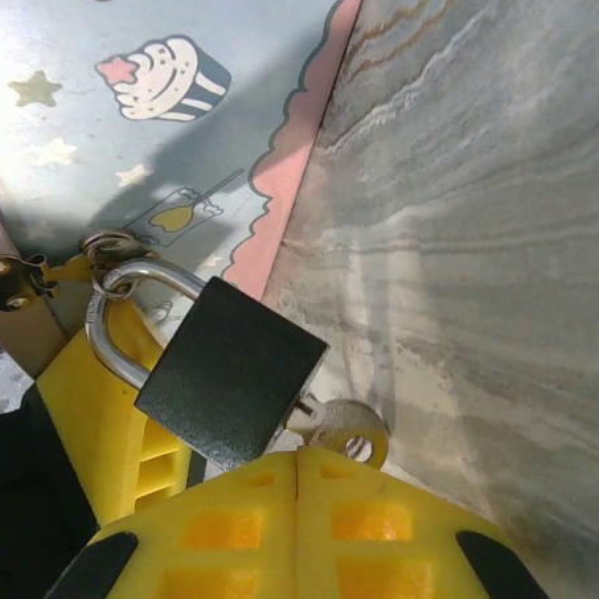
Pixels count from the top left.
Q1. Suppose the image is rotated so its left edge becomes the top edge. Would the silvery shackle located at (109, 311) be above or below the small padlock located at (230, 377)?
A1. above

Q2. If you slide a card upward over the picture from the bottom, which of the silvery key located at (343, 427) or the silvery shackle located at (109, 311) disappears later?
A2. the silvery shackle

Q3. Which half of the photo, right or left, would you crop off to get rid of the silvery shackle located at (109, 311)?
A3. left

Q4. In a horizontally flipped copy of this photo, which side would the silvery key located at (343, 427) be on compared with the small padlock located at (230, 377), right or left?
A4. left

